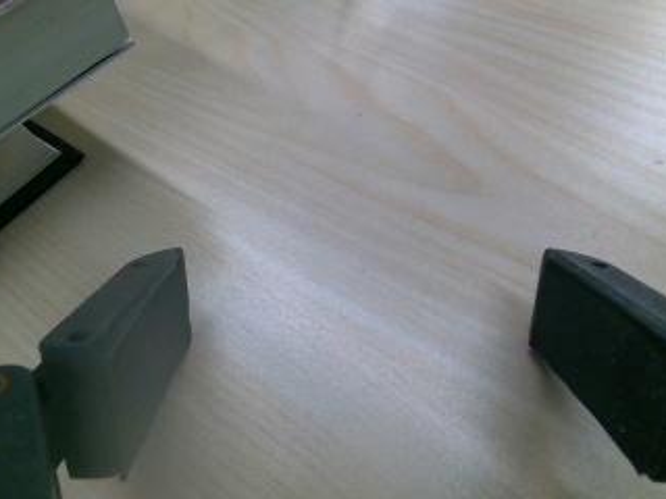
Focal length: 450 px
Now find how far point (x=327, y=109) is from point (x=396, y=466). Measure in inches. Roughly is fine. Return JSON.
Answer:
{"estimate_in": 4}
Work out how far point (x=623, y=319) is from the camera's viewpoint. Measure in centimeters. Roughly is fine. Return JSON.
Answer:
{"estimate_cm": 7}
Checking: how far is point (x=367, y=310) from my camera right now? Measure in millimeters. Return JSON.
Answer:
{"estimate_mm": 106}
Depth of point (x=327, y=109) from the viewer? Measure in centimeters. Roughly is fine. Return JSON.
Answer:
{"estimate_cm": 14}
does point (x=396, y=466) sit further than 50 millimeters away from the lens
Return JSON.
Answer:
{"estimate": true}
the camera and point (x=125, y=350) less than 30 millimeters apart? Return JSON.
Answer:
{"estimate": false}
